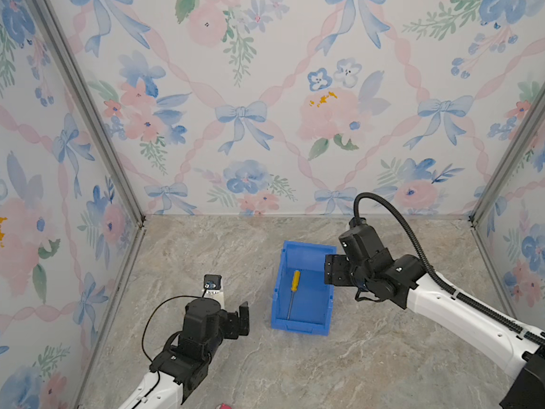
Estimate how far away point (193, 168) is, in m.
1.113
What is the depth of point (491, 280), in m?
1.077
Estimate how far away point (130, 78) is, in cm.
89.1
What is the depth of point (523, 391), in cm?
44.7
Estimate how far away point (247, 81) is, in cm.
90.7
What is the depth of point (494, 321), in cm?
48.6
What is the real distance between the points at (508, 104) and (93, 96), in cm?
109.9
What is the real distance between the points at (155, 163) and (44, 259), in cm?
45.3
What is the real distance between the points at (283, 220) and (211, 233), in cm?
24.6
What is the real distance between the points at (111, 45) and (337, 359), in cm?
93.9
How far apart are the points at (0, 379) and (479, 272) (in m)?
1.216
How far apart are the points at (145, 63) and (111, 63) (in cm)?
8.4
